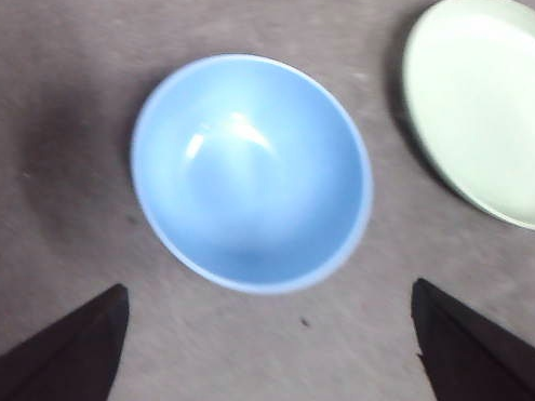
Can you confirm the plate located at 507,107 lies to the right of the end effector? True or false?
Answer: True
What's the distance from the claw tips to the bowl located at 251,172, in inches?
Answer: 8.1
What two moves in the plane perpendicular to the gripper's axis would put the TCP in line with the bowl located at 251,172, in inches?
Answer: 0.6 to the left / 1.6 down
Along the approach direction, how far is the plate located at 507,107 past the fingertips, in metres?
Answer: 0.308
